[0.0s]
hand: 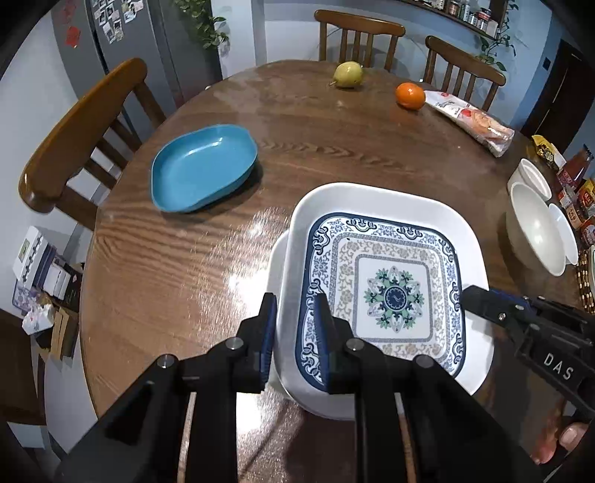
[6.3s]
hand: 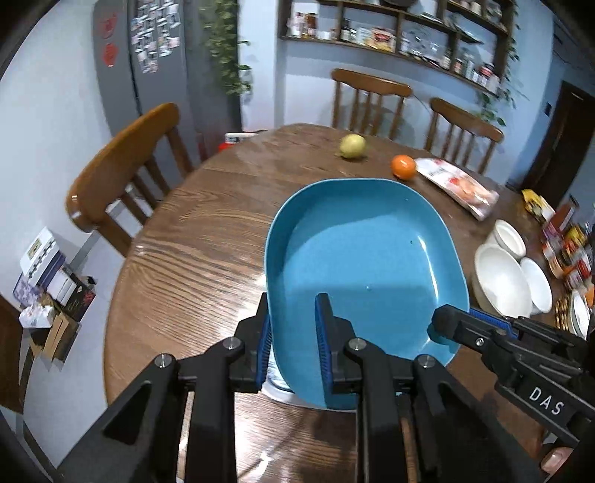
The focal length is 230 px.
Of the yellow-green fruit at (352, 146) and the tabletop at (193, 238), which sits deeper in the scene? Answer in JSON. {"value": "yellow-green fruit"}
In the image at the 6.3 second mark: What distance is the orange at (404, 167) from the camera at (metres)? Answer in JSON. {"value_m": 0.439}
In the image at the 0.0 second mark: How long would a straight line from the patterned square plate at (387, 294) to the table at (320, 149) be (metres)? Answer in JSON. {"value_m": 0.214}
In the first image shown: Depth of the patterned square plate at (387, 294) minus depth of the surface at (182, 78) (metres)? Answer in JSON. {"value_m": -0.683}
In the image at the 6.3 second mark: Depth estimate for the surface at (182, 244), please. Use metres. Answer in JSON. {"value_m": 0.323}
